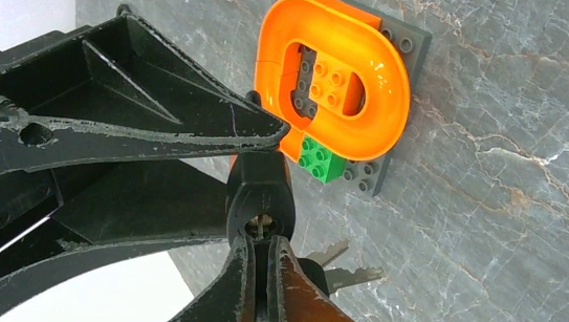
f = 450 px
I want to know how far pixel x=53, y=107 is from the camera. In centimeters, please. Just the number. 15.6
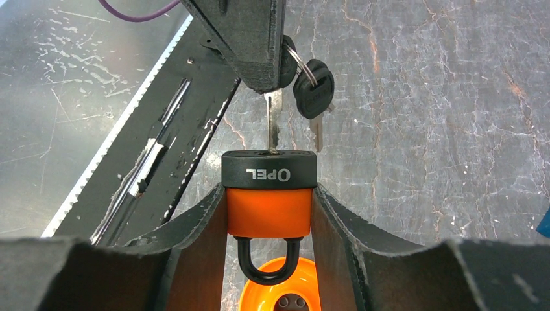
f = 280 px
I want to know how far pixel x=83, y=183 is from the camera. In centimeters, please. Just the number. 34.0
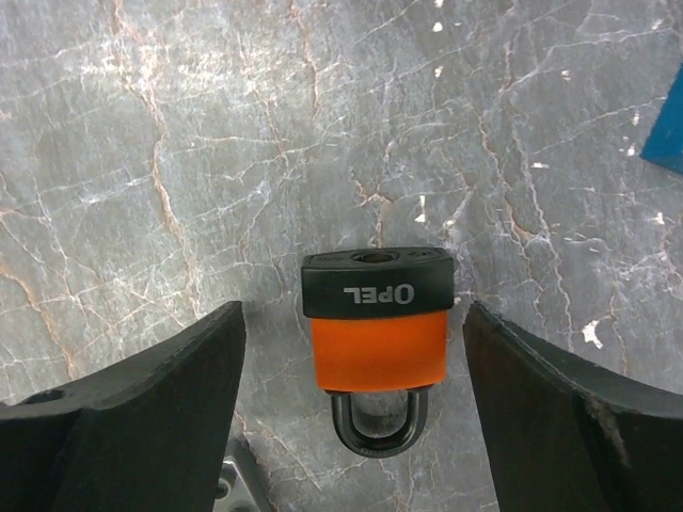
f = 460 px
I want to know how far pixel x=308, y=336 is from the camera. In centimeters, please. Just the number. 16.0
